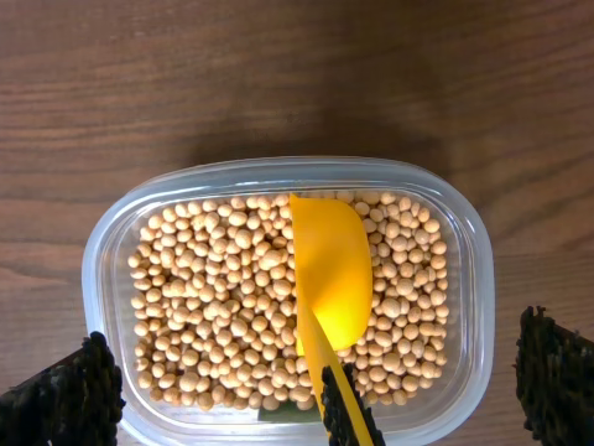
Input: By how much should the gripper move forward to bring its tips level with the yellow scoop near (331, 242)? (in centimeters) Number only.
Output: 6.1
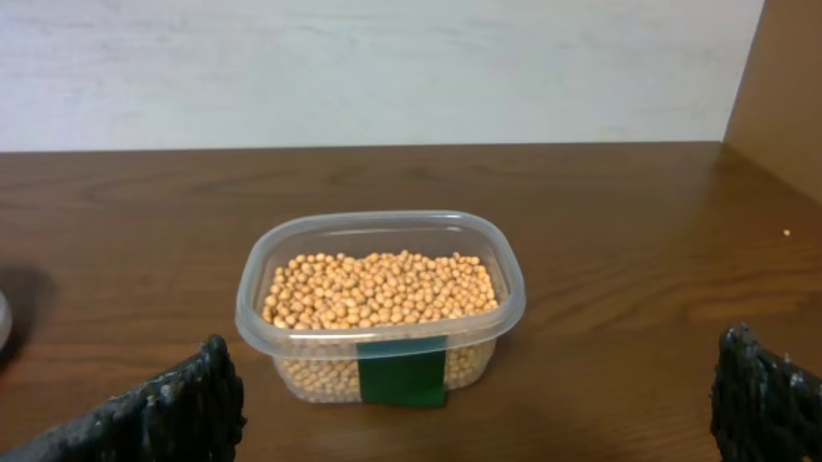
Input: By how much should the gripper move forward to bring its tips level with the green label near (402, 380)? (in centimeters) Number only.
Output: 12.9
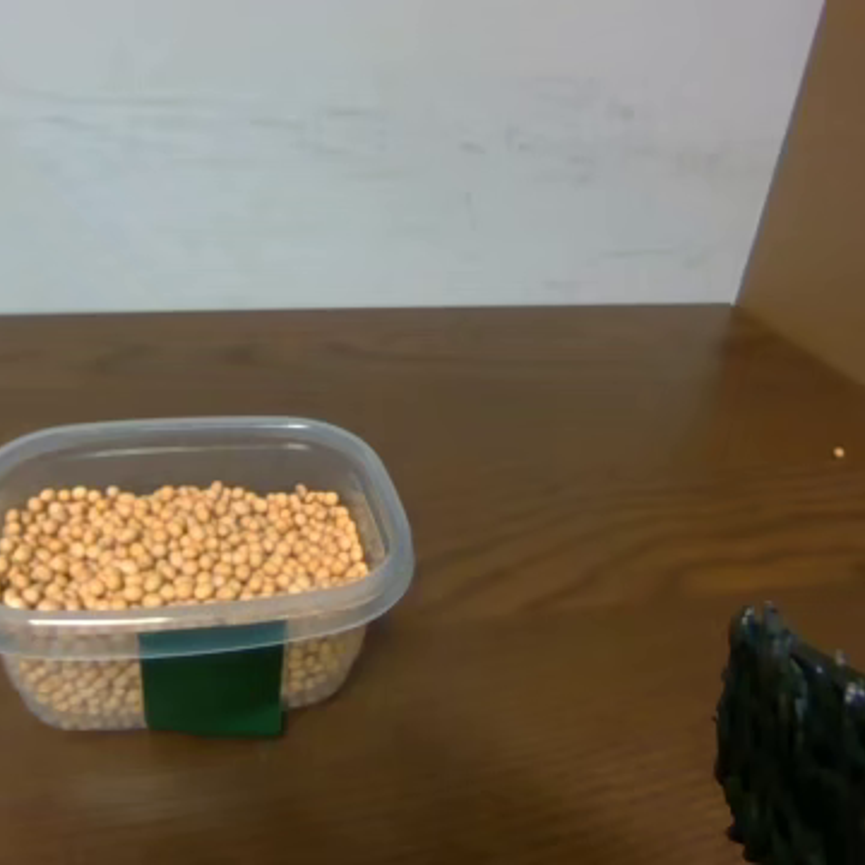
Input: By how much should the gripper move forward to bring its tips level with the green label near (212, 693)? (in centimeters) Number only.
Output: 12.9
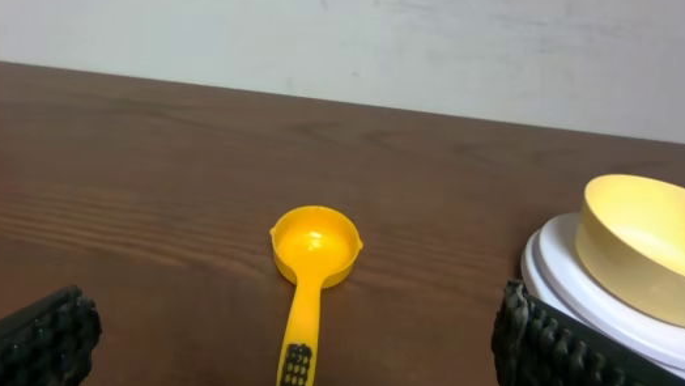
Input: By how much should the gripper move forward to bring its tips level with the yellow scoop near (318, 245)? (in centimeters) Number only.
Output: 19.8
